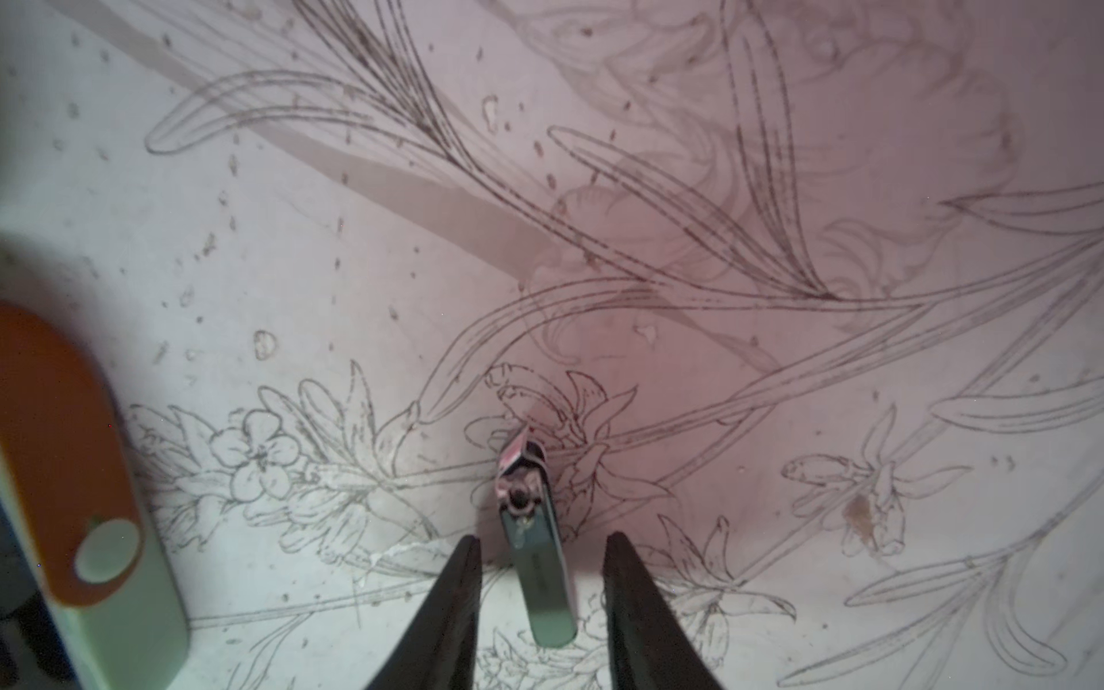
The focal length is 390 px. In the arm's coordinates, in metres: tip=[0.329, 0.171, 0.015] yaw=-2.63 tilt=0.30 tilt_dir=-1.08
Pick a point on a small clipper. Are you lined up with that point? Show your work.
Small clipper: pixel (537, 562)
Going straight down, the gripper lands at: (546, 558)
Error right in the image ≈ -0.002 m
Error up in the image ≈ 0.003 m
Image right, in the arm's axes = (cos(yaw), sin(yaw)) = (cos(-2.63), sin(-2.63)) = (-0.872, -0.490)
Image up, in the arm's axes = (-sin(yaw), cos(yaw)) = (0.490, -0.872)
Move = error right × image right + error up × image up = -0.002 × (-0.872, -0.490) + 0.003 × (0.490, -0.872) = (0.003, -0.002) m
New position = tip + move = (0.329, 0.171) + (0.003, -0.002) = (0.332, 0.169) m
Length of the move = √(0.003² + (-0.002)²) = 0.004 m
Lined up (within 0.02 m)? 0.004 < 0.02, so yes
